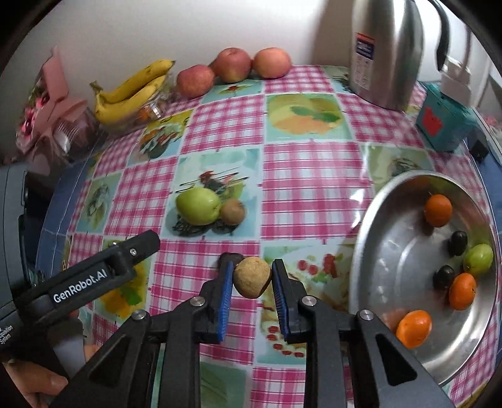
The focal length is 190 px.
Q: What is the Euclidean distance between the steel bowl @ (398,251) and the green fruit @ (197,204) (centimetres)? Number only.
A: 20.7
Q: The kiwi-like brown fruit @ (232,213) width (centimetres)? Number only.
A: 2.4
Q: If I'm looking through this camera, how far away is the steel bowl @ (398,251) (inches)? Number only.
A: 5.9
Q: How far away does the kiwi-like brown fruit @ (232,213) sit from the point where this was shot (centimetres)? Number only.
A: 18.2
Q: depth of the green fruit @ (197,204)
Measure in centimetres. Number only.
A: 18.0
